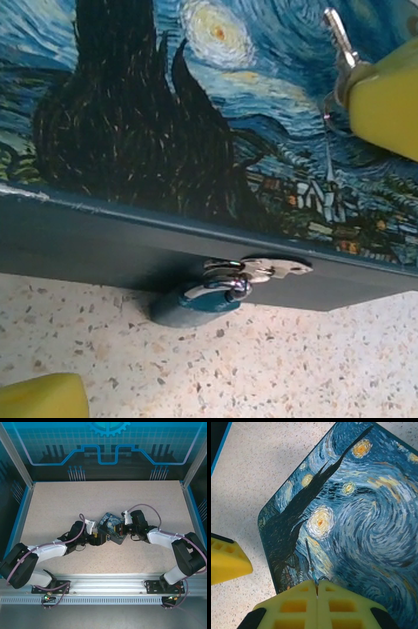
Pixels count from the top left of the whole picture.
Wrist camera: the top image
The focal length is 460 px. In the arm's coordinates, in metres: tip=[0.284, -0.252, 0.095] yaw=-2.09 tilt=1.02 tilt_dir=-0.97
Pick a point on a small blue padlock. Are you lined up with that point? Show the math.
Small blue padlock: at (210, 296)
Spot straight below the gripper: (124, 409)
Gap right in the image ≈ 0.012 m
Gap up in the image ≈ 0.034 m
Image right, in the arm's axes = (cos(yaw), sin(yaw)) = (cos(-2.09), sin(-2.09)) = (-0.496, -0.868)
Image up, in the arm's axes = (-sin(yaw), cos(yaw)) = (0.868, -0.496)
Move = gap right * image right + gap up * image up = 0.012 * (-0.496, -0.868) + 0.034 * (0.868, -0.496) = (0.024, -0.027) m
New position = tip + move = (0.284, -0.252) + (0.024, -0.027) = (0.308, -0.279) m
Length of the move = sqrt(0.024^2 + (-0.027)^2) = 0.036 m
Lined up (within 0.02 m)? 0.036 >= 0.02, so no
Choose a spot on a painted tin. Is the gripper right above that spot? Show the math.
Painted tin: at (153, 104)
Spot straight below the gripper: (124, 409)
Gap right in the image ≈ -0.028 m (as if seen from straight overhead; perspective puts the point's pixel right of the landing spot)
Gap up in the image ≈ 0.066 m
Image right, in the arm's axes = (cos(yaw), sin(yaw)) = (cos(-2.09), sin(-2.09)) = (-0.496, -0.868)
Image up, in the arm's axes = (-sin(yaw), cos(yaw)) = (0.868, -0.496)
Move = gap right * image right + gap up * image up = -0.028 * (-0.496, -0.868) + 0.066 * (0.868, -0.496) = (0.071, -0.008) m
New position = tip + move = (0.284, -0.252) + (0.071, -0.008) = (0.355, -0.260) m
Length of the move = sqrt(0.071^2 + (-0.008)^2) = 0.071 m
Lined up (within 0.02 m)? 0.071 >= 0.02, so no
